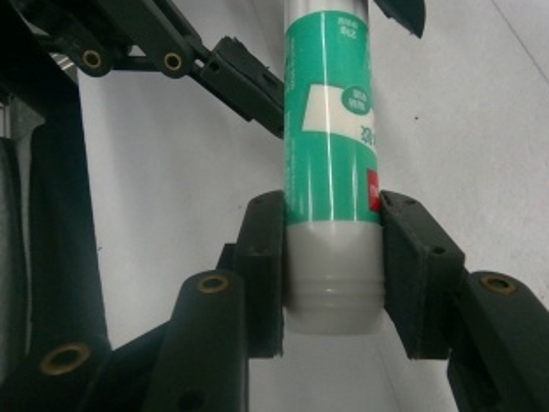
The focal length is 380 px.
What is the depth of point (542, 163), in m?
0.130
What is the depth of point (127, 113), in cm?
19.3
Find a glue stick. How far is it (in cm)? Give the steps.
Position in the image: (332, 195)
Edges: (286, 163), (376, 162)
Size in the image = √((376 - 286)² + (163 - 162)²) = 90 px
Real size ≈ 1.9 cm
Depth = focal length × real size / size in the image = 380 × 1.9 / 90 = 8.0 cm
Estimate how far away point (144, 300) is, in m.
0.163
